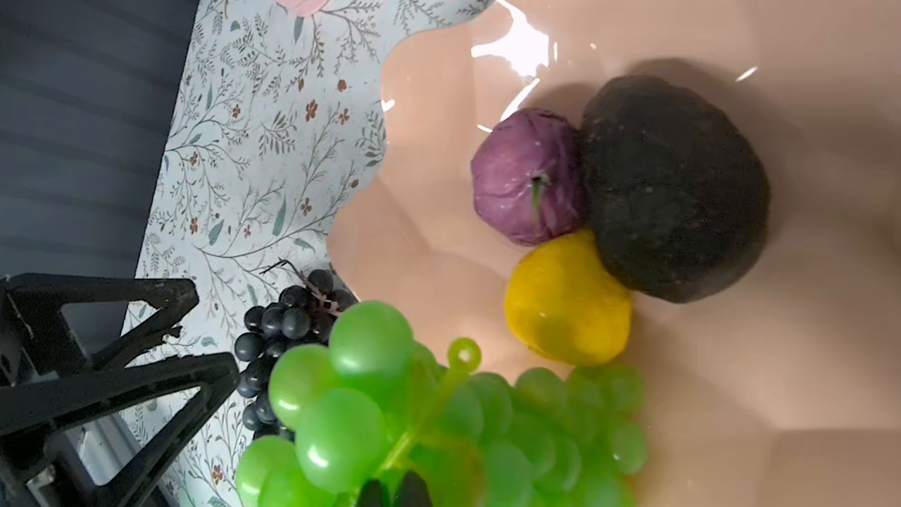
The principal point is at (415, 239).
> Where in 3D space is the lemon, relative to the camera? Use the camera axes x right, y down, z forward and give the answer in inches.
(2.7, 1.0, 7.3)
